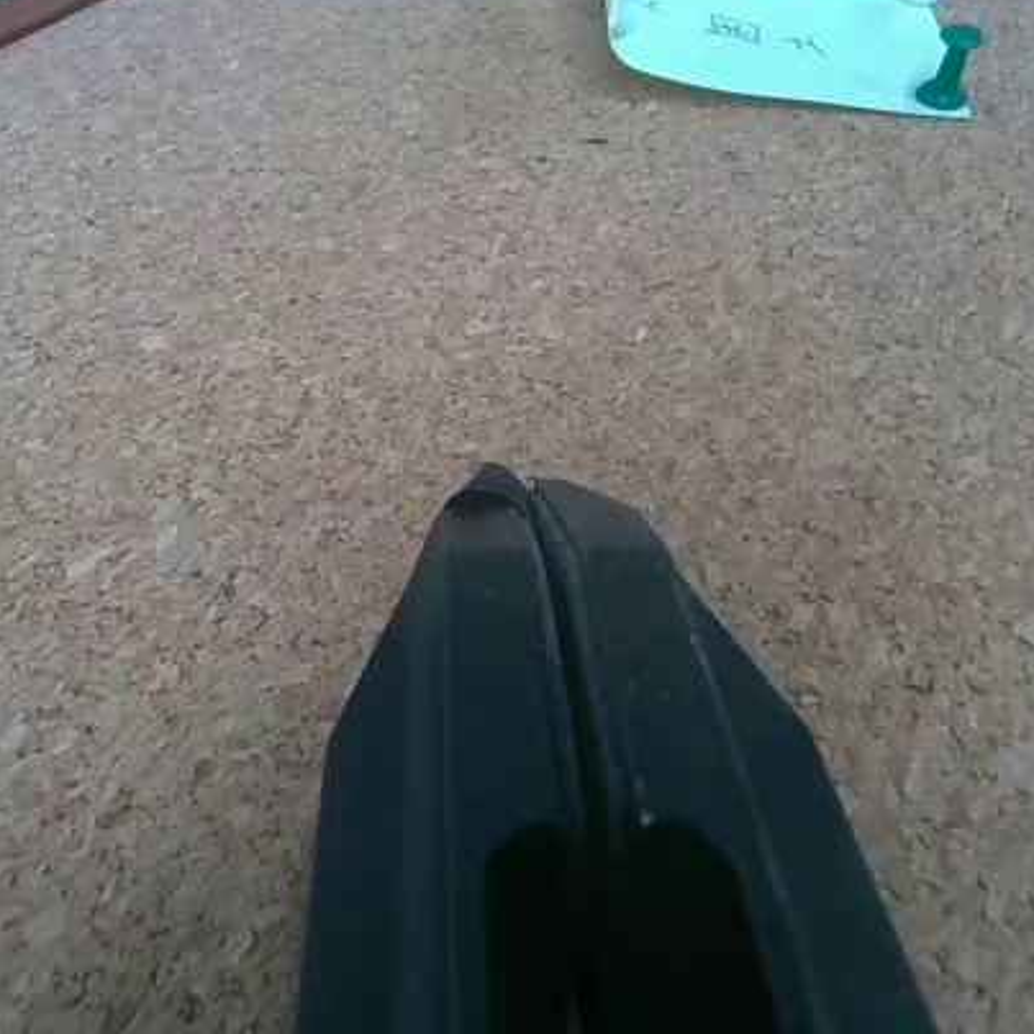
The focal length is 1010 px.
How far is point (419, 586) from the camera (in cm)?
8.4
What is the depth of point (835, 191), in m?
0.153
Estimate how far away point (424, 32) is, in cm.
19.6
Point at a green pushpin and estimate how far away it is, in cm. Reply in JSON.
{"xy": [948, 70], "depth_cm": 16.4}
